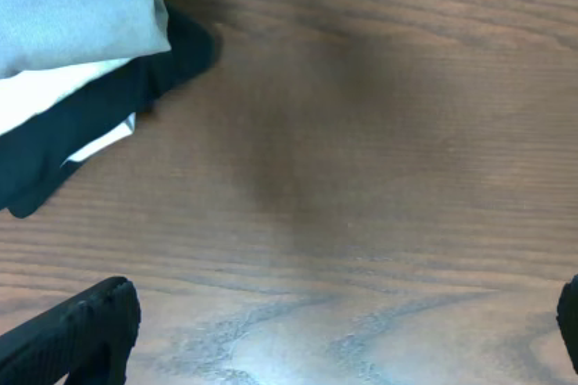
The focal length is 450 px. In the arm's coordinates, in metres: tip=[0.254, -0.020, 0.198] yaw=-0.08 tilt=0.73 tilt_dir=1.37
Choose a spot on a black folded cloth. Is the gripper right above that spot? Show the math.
Black folded cloth: pixel (58, 147)
Going straight down, the gripper lands at: (314, 277)
Offset right in the image ≈ -0.130 m
Offset up in the image ≈ 0.062 m
Image right, in the arm's axes = (cos(yaw), sin(yaw)) = (cos(-0.08), sin(-0.08)) = (0.997, -0.080)
Image up, in the arm's axes = (-sin(yaw), cos(yaw)) = (0.080, 0.997)
Move = offset right * image right + offset up * image up = -0.130 * (0.997, -0.080) + 0.062 * (0.080, 0.997) = (-0.125, 0.072) m
Goal = tip + move = (0.254, -0.020) + (-0.125, 0.072) = (0.129, 0.052) m
Length of the move = sqrt((-0.125)^2 + 0.072^2) = 0.144 m
Lined up (within 0.02 m)? 0.144 >= 0.02, so no
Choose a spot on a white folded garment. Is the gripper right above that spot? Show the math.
White folded garment: pixel (9, 103)
Going straight down, the gripper lands at: (314, 277)
Offset right in the image ≈ -0.137 m
Offset up in the image ≈ 0.073 m
Image right, in the arm's axes = (cos(yaw), sin(yaw)) = (cos(-0.08), sin(-0.08)) = (0.997, -0.080)
Image up, in the arm's axes = (-sin(yaw), cos(yaw)) = (0.080, 0.997)
Move = offset right * image right + offset up * image up = -0.137 * (0.997, -0.080) + 0.073 * (0.080, 0.997) = (-0.131, 0.084) m
Goal = tip + move = (0.254, -0.020) + (-0.131, 0.084) = (0.123, 0.064) m
Length of the move = sqrt((-0.131)^2 + 0.084^2) = 0.156 m
Lined up (within 0.02 m)? 0.156 >= 0.02, so no
